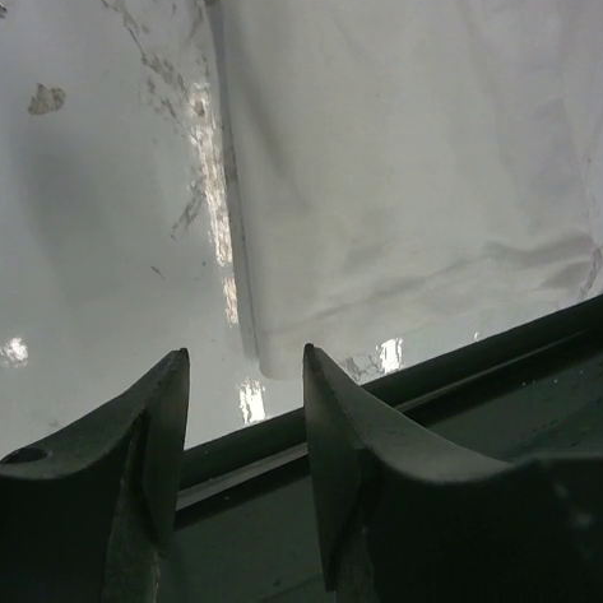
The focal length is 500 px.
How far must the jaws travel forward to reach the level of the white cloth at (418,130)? The white cloth: 0.090 metres.
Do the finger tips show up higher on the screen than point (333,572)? Yes.
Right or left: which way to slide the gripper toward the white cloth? Looks like right.
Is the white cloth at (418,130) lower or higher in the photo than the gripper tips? The white cloth at (418,130) is higher in the photo.
